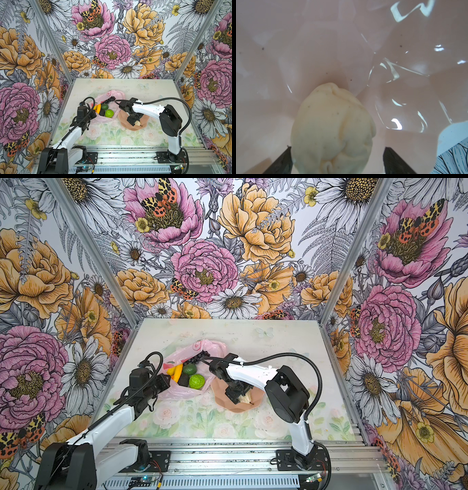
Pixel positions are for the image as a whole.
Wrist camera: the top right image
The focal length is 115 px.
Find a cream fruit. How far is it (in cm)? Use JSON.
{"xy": [332, 140], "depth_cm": 7.0}
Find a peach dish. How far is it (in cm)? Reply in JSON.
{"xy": [267, 51], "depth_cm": 7.6}
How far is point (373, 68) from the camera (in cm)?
10.4
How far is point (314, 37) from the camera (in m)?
0.078
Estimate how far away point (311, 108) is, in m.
0.075
